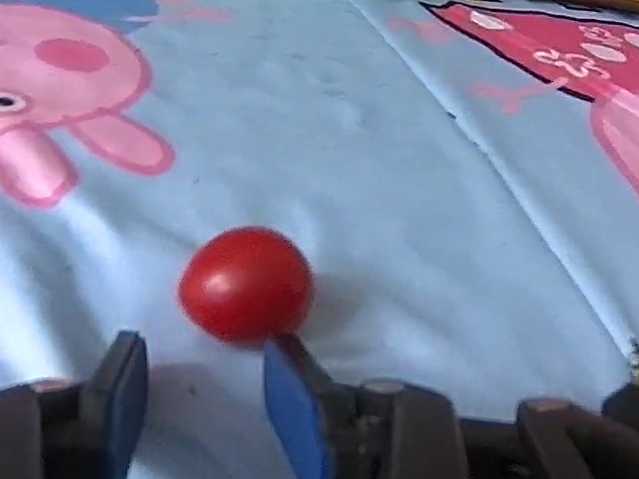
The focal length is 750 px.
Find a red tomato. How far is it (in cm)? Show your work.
Location: (248, 285)
Edge pixels: (196, 254), (304, 319)
Span in pixels = √((304 - 196)² + (319 - 254)²) = 126 px
Physical span ≈ 3.0 cm
Distance from the camera = focal length × physical span / span in pixels = 750 × 3.0 / 126 = 17.9 cm
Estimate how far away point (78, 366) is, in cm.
16.3
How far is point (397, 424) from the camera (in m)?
0.093
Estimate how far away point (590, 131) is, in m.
0.297
